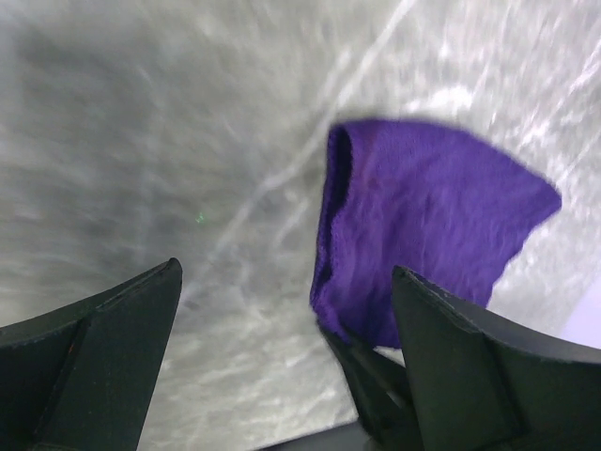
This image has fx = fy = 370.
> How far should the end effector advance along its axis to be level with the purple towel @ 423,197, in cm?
9.9cm more.
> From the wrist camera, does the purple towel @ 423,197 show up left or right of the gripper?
Hmm, right.
